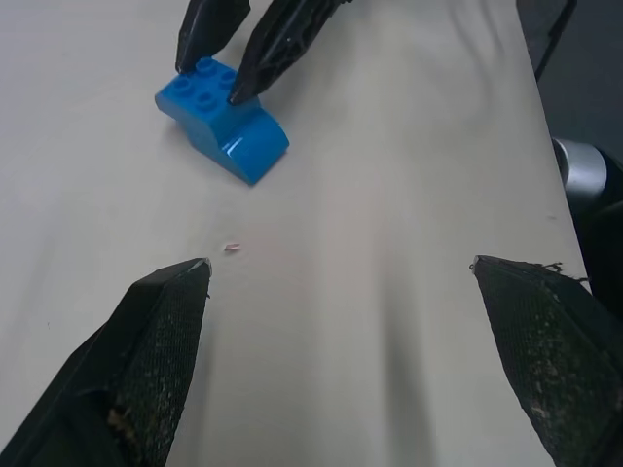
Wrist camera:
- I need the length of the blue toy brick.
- I'd put the blue toy brick at 2.3 inches.
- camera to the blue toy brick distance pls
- Around 7.0 inches.
